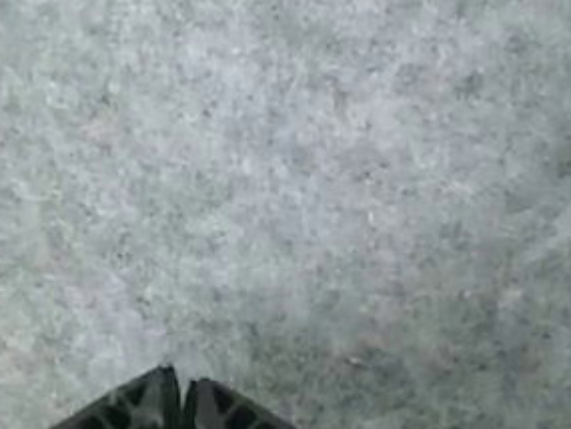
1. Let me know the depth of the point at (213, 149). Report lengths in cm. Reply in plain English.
Measured from the camera, the point at (213, 149) is 16.2 cm away.
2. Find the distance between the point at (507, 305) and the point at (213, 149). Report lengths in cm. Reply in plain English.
The point at (213, 149) lies at a distance from the point at (507, 305) of about 5.8 cm.
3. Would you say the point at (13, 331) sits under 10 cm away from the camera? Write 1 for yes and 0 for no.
0
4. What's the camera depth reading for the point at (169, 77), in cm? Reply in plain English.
The camera is separated from the point at (169, 77) by 16.5 cm.
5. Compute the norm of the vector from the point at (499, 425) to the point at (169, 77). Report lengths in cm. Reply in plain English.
The 3D distance between the point at (499, 425) and the point at (169, 77) comes to 8.4 cm.
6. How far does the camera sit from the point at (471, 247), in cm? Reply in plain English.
Seen from the camera, the point at (471, 247) lies at a depth of 15.9 cm.
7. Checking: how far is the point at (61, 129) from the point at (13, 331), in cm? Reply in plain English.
The direct distance between the point at (61, 129) and the point at (13, 331) works out to 3.7 cm.
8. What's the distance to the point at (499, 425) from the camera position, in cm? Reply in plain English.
The photo places the point at (499, 425) at a depth of 15.1 cm.
